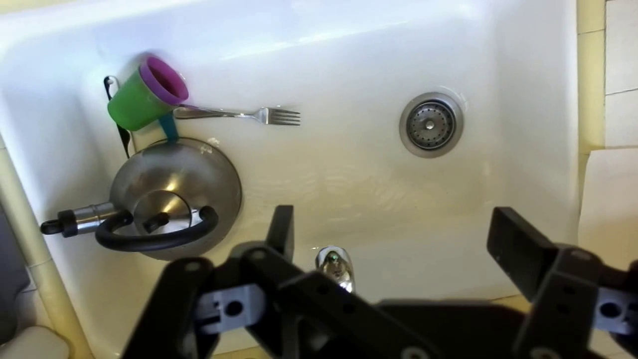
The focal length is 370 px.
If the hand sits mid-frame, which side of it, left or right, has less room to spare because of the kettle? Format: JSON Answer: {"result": "left"}
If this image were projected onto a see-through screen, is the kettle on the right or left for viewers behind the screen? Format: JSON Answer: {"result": "right"}
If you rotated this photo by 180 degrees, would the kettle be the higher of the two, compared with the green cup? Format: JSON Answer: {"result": "yes"}
